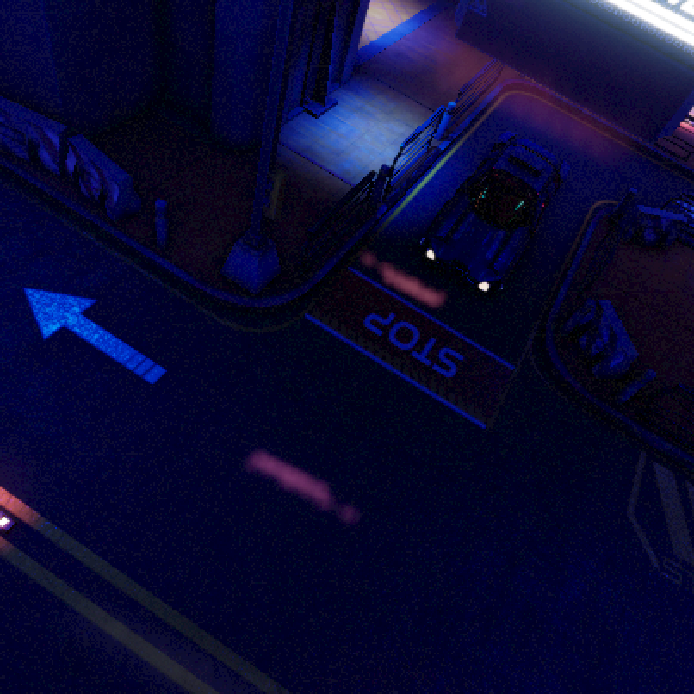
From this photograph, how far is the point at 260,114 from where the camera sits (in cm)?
1297

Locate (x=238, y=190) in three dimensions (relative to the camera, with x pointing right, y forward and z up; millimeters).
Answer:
(-2394, 12415, 3444)

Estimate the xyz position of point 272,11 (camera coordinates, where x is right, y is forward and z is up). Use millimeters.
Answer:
(-1457, 11224, 6620)

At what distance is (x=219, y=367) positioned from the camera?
9.81 meters

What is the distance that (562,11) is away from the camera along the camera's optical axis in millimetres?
5678

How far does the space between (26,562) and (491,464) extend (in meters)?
7.44

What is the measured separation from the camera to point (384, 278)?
12187 mm

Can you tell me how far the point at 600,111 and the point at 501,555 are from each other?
6.70m

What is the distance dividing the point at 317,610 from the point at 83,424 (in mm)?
4563

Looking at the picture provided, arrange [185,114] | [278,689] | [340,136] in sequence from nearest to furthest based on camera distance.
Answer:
1. [278,689]
2. [185,114]
3. [340,136]

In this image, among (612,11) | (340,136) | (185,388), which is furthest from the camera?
(340,136)

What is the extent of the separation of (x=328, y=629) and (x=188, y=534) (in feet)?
7.96

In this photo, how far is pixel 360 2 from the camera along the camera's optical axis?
566 inches

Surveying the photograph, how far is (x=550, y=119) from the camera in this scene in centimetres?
1862

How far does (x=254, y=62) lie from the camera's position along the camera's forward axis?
1170 cm

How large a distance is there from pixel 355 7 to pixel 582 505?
1310 cm

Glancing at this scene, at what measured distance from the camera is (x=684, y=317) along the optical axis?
13.7 meters

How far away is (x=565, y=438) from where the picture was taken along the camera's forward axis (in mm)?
10748

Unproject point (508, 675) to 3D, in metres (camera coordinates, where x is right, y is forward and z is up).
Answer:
(2.38, 7.86, -4.85)

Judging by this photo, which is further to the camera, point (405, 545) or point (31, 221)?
point (31, 221)

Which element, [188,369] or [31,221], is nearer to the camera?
[188,369]

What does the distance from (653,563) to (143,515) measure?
868 centimetres

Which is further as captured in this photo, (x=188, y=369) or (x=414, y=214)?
(x=414, y=214)
